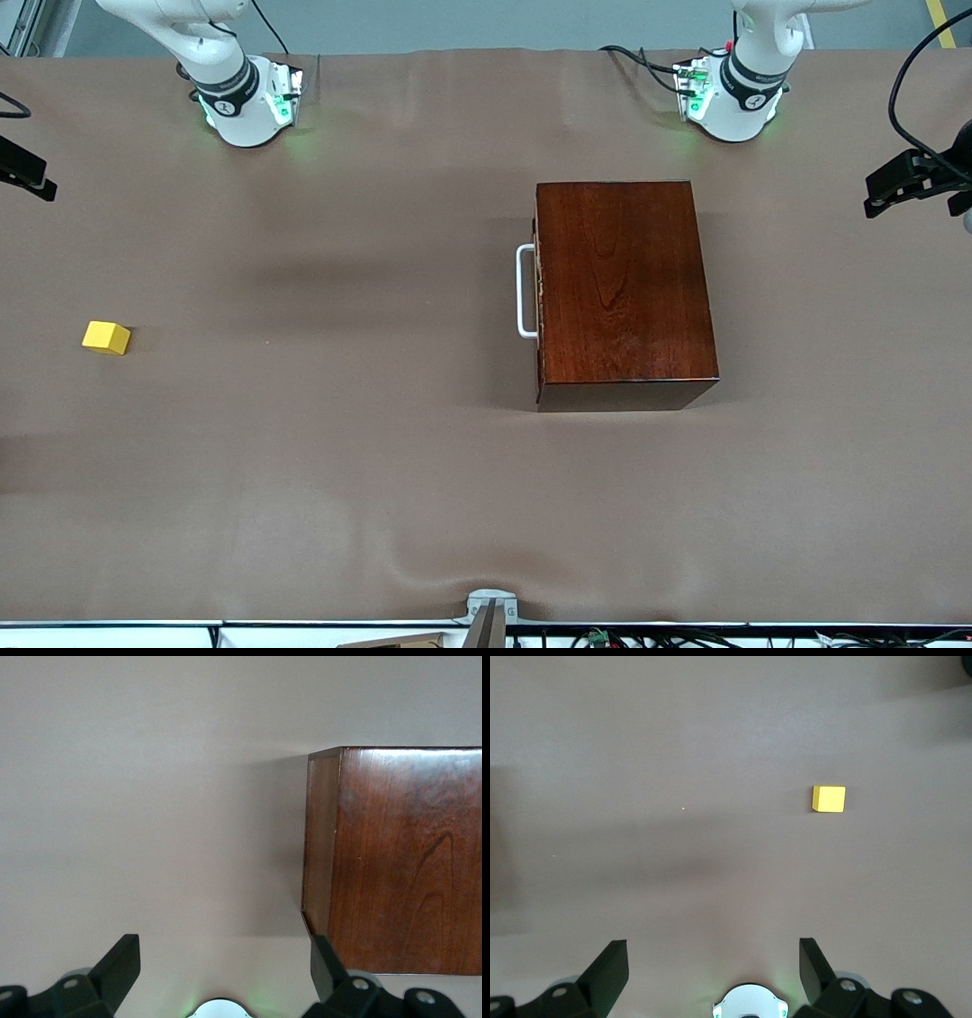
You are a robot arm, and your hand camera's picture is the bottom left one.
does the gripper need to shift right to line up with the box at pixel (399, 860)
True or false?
True.
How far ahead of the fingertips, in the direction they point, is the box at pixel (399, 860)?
About 250 millimetres.
